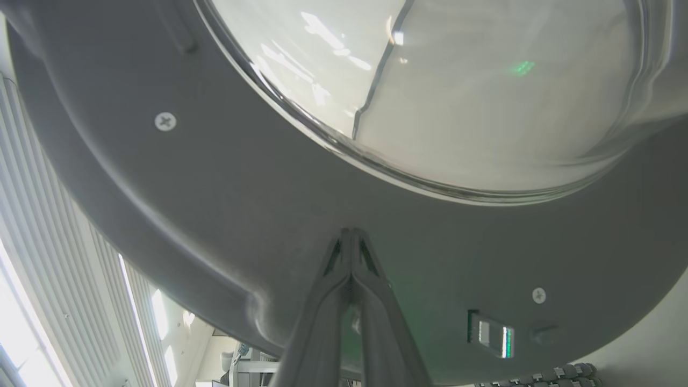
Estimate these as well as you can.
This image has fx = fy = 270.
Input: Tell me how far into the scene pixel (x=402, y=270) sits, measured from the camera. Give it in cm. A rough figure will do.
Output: 11 cm
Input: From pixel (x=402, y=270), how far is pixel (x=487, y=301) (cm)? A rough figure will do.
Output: 4 cm
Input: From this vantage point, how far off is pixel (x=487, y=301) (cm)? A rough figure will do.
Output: 11 cm
